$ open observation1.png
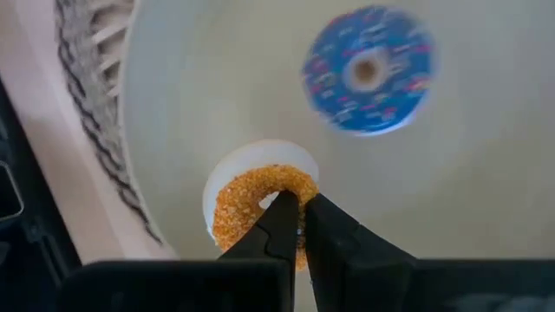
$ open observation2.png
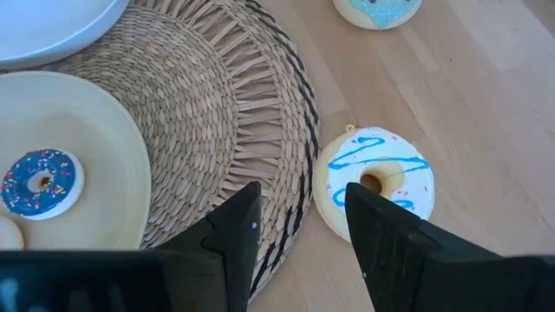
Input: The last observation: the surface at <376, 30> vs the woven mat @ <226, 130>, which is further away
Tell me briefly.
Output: My answer is the surface at <376, 30>.
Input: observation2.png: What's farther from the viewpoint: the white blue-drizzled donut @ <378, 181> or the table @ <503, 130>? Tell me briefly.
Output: My answer is the table.
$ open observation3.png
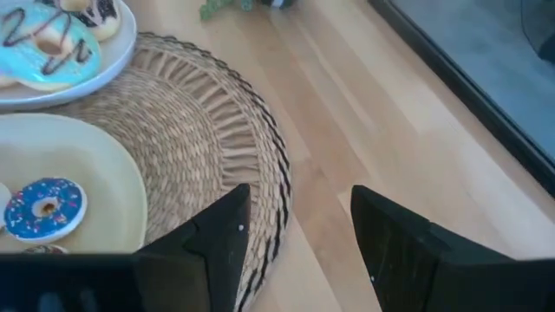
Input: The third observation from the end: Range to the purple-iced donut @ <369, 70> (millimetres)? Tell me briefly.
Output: About 101 millimetres.
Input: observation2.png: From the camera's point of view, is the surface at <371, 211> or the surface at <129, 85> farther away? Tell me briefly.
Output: I think the surface at <129, 85>.
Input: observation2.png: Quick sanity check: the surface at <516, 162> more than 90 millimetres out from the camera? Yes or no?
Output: Yes.
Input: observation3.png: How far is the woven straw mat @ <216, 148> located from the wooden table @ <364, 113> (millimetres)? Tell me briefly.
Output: ~181 millimetres
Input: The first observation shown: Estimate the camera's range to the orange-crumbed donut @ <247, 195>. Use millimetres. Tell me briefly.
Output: I'd say 104 millimetres.
